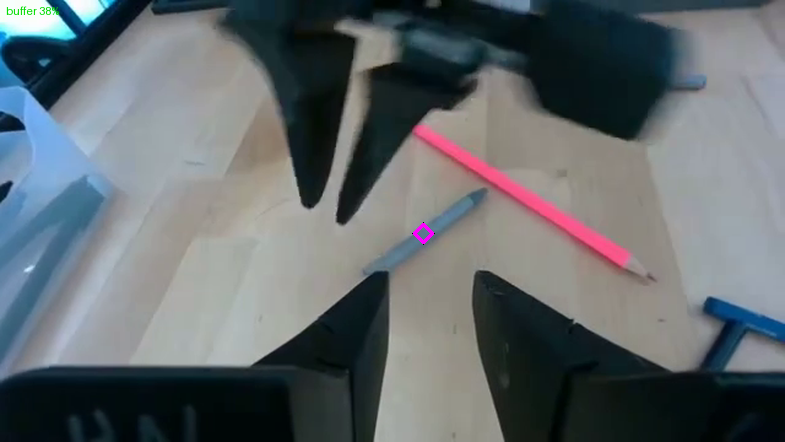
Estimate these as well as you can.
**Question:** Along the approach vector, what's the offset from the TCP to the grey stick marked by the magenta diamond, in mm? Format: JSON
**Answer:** {"value_mm": 118}

